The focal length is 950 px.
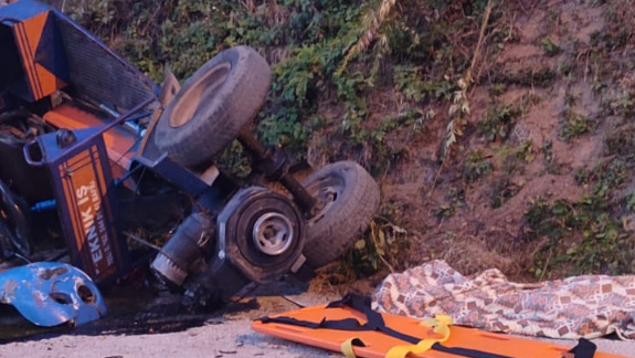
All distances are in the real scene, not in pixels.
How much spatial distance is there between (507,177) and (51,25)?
3559 mm

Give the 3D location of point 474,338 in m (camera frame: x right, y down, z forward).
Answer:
(0.80, 0.81, 4.82)

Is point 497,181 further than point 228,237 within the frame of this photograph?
Yes

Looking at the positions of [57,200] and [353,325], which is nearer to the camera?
[353,325]

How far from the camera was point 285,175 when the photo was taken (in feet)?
20.7

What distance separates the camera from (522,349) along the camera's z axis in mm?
4517

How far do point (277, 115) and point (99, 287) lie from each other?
2511mm

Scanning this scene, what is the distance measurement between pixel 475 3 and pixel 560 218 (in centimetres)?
230

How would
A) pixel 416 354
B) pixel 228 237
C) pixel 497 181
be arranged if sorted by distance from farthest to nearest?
pixel 497 181, pixel 228 237, pixel 416 354

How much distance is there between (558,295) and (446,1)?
3.43 metres

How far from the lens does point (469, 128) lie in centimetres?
760

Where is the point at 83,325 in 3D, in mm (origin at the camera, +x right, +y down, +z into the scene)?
(-1485, 929, 6000)

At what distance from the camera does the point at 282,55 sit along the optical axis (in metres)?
9.10

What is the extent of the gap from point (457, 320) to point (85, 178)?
2.60 meters

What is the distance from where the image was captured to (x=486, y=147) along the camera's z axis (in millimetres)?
7420

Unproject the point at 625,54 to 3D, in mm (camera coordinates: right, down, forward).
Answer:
(2300, -924, 7184)

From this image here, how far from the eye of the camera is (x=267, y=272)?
601 centimetres

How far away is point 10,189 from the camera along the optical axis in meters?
7.03

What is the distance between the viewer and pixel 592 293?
545cm

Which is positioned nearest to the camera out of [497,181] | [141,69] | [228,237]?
[228,237]

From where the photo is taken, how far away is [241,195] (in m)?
5.96

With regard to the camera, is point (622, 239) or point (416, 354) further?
point (622, 239)

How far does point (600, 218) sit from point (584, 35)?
172 cm
